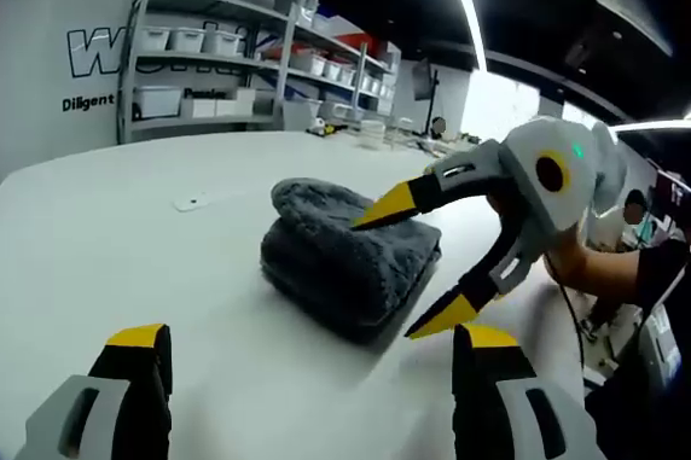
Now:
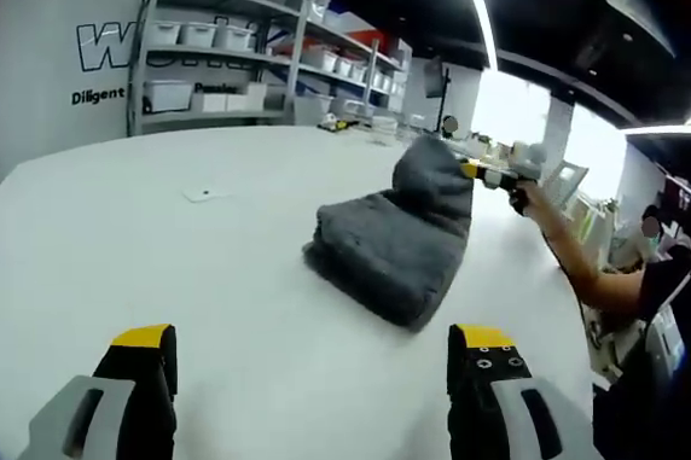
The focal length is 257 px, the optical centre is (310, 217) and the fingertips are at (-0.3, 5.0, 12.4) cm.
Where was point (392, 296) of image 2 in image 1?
[368, 300]
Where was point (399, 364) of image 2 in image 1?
[385, 369]
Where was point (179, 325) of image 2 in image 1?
[170, 330]
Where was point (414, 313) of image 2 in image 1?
[390, 316]
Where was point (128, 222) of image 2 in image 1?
[119, 231]
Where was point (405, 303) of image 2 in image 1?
[380, 307]
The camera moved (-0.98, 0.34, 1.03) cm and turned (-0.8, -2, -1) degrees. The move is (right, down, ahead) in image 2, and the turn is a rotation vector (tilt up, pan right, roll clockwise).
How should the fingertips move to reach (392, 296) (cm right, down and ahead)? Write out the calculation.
Same point in image 1: (368, 300)
Lens distortion: too large to triangulate
Depth: about 20.0 cm
Right of the camera: about 6.8 cm
Down from the camera: about 6.6 cm
Offset = (right, down, depth) - fingertips = (6.8, 6.6, 20.0) - (-0.3, 5.0, 12.4) = (7.1, 1.6, 7.6) cm
Is that point where the fingertips would close? no
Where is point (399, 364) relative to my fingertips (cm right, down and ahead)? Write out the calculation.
Same point in image 1: (385, 369)
Lens distortion: too large to triangulate
Depth: about 15.8 cm
Right of the camera: about 6.5 cm
Down from the camera: about 10.7 cm
Offset = (right, down, depth) - fingertips = (6.5, 10.7, 15.8) - (-0.3, 5.0, 12.4) = (6.8, 5.7, 3.4) cm
Is that point where the fingertips would close? no
